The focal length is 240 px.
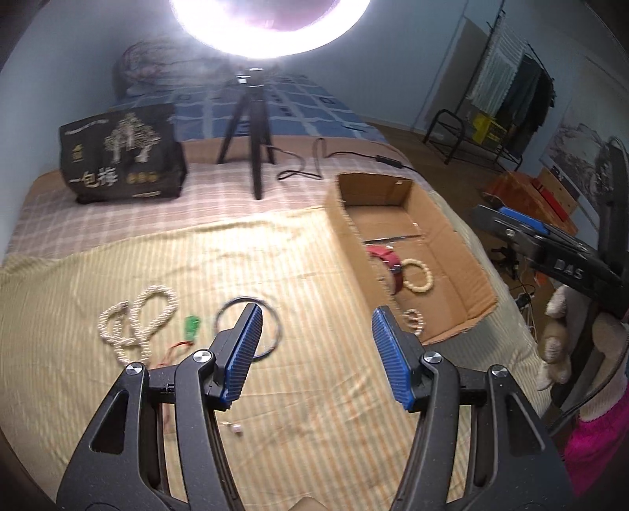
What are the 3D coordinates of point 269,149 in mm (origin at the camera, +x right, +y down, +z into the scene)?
(-86, -185, 422)

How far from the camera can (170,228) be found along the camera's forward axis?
0.29 meters

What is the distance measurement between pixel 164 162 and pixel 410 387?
371 millimetres

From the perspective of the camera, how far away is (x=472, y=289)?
300mm

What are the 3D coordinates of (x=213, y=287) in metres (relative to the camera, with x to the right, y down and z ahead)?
(-0.115, 0.045, 0.255)

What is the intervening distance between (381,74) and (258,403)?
202.2cm

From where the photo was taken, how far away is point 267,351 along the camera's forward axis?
225mm

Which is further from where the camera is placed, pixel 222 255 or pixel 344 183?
pixel 344 183

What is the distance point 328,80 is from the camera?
4.624 ft

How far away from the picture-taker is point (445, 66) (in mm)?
1423

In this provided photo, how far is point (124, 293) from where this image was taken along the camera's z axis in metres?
0.21

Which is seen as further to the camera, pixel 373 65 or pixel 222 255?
pixel 373 65

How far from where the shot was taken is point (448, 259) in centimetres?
34.2

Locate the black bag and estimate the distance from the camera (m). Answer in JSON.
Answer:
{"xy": [122, 157], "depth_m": 0.255}

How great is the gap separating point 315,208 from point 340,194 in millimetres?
45

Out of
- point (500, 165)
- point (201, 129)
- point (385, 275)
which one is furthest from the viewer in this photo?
point (500, 165)

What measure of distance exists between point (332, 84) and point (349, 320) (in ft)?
5.64

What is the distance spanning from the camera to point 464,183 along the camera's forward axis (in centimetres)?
150.4
